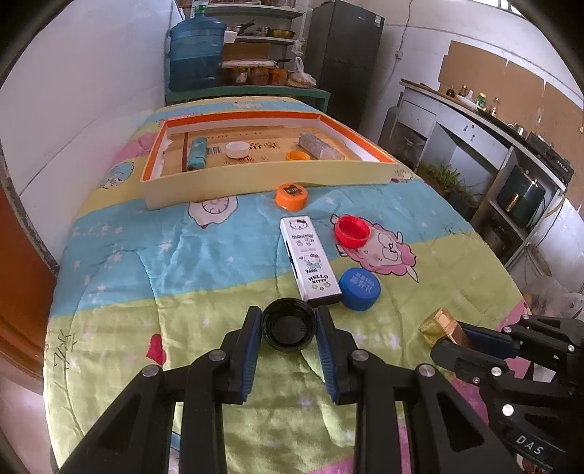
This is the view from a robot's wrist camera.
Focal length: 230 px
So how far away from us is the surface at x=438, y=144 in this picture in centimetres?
107.3

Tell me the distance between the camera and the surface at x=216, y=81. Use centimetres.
76.2

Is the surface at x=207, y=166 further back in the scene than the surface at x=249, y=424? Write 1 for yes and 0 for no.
1

